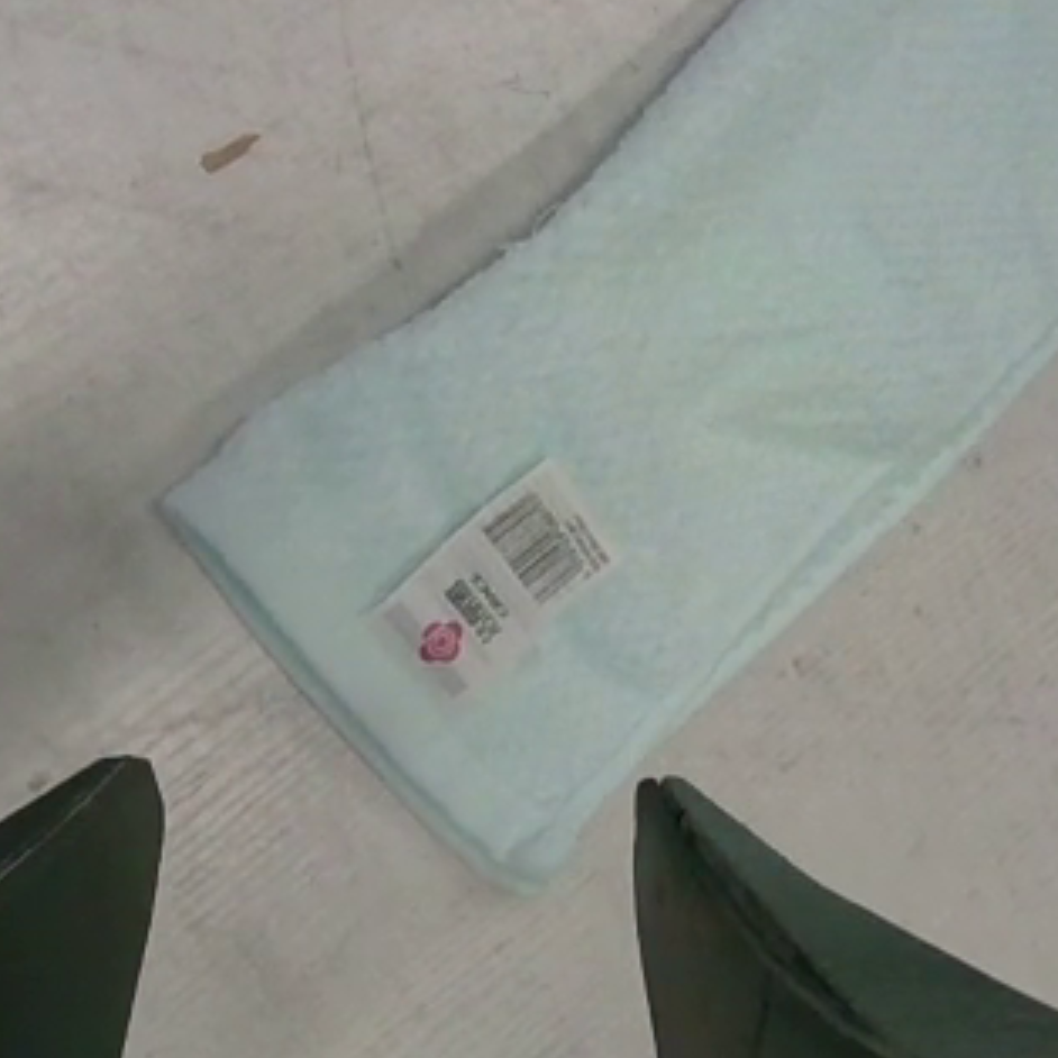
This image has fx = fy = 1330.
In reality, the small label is 0.028 m wide.
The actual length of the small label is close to 0.050 m.
